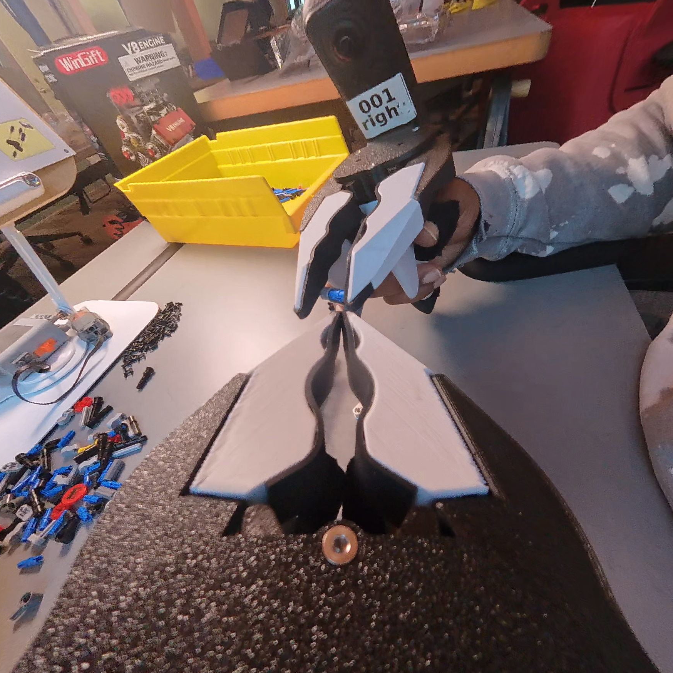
**Question:** Which is closer to the camera if you compare the point at (x=313, y=402) and the point at (x=637, y=495)? Answer in a sentence.
**Answer:** The point at (x=313, y=402) sits closer.

**Question:** What's the z-distance of the point at (x=571, y=160) from the camera, in centimeters? Tell me briefly.
**Answer:** About 26.3 cm.

**Question:** Looking at this photo, what's the depth of the point at (x=432, y=422), in centimeters? Tell me briefly.
**Answer:** About 7.9 cm from the camera.

**Question:** Judge whether the point at (x=488, y=129) lies more than 20 cm away from the camera.
**Answer:** Yes.

**Question:** Which one's further back, the point at (x=333, y=254) or the point at (x=463, y=237)? Tell me briefly.
**Answer:** the point at (x=463, y=237)

